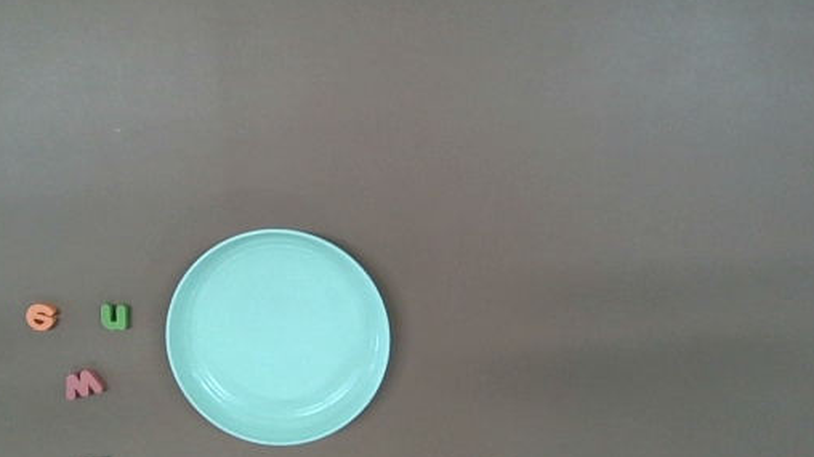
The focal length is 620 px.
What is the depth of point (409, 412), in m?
0.58
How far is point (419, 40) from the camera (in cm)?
52.6
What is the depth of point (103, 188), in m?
0.56
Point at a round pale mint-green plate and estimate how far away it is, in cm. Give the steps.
Position in the image: (279, 335)
Opposite edges: (178, 287), (378, 387)
Apparent size = √((378 − 178)² + (387 − 287)²) = 224 px
Actual size ≈ 19.9 cm
Distance = focal length × actual size ÷ apparent size = 620 × 19.9 ÷ 224 = 55.1 cm
